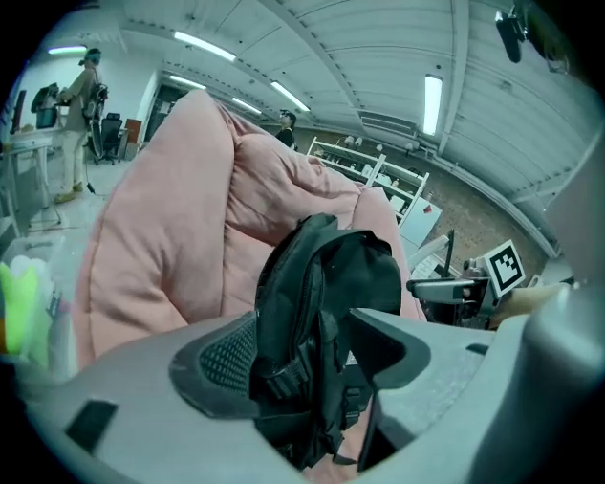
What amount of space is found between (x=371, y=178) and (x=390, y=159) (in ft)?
2.687

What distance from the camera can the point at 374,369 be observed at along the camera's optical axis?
2.46 inches

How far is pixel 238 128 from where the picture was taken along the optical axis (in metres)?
0.236

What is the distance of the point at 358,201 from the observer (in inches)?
18.06

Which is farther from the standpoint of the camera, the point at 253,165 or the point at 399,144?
the point at 399,144

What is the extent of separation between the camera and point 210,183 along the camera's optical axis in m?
0.182

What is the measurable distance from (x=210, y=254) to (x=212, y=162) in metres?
0.138

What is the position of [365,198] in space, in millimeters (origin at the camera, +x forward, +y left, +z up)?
(455, -212, 147)

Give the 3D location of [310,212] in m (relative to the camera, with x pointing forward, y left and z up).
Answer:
(0.318, -0.017, 0.065)

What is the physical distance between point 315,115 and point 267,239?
4920 millimetres

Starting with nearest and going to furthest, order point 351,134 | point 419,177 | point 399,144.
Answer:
point 419,177 → point 399,144 → point 351,134

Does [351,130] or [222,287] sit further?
[351,130]

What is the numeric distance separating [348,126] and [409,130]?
5.675ft

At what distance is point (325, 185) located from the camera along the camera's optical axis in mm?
335

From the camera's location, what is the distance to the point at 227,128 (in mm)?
208

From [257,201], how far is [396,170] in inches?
135.91

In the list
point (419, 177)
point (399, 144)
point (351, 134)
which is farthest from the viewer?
point (351, 134)

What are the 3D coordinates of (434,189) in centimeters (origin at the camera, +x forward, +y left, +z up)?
(242.0, -288.4, 114.2)

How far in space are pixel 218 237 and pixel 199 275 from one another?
0.066m

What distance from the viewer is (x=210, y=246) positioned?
0.623 feet

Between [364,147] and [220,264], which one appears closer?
[220,264]

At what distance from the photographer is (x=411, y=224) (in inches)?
96.98

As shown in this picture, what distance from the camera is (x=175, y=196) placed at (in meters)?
0.131
